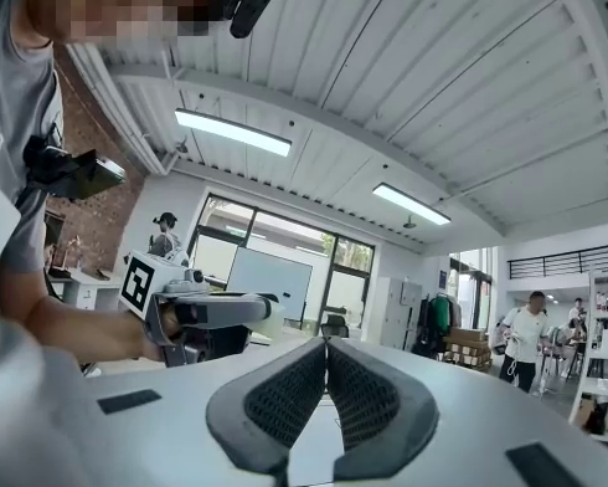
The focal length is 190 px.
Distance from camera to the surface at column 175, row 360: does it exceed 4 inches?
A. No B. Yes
B

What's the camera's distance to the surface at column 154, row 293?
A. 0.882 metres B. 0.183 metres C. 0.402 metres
B

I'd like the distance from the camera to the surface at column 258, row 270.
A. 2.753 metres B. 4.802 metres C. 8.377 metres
A

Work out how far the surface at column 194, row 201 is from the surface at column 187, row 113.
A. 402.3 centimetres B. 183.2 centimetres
B

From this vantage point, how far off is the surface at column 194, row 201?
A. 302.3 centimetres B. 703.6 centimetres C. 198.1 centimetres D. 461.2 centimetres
A

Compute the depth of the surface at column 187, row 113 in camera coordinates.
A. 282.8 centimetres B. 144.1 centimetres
B

